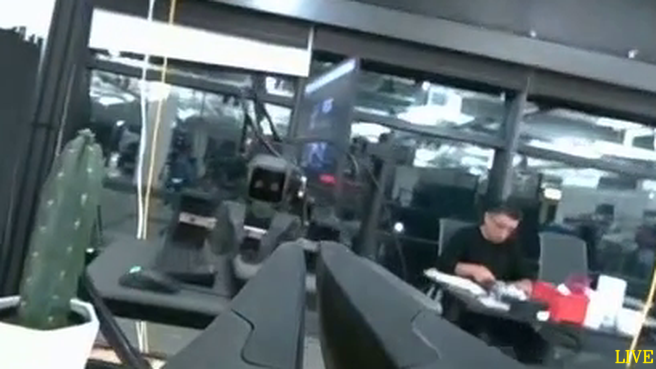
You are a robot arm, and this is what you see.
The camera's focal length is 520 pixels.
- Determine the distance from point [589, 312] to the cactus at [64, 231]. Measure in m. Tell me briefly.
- Roughly 2.56 m in a straight line.
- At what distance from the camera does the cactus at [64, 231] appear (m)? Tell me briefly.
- 0.58 m or so.
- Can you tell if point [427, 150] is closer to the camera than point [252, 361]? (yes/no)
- no
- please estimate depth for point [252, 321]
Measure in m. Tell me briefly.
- Estimated at 0.07 m.
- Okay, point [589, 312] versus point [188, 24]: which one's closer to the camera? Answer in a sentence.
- Pretty sure it's point [589, 312].
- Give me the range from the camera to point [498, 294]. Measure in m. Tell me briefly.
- Close to 2.59 m.
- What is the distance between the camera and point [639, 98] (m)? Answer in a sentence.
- That's 4.01 m.
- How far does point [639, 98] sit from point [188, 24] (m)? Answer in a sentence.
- That's roughly 3.28 m.
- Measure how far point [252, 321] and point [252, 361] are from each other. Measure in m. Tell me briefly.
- Roughly 0.01 m.
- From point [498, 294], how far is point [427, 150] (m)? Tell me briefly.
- Best guess: 1.46 m.
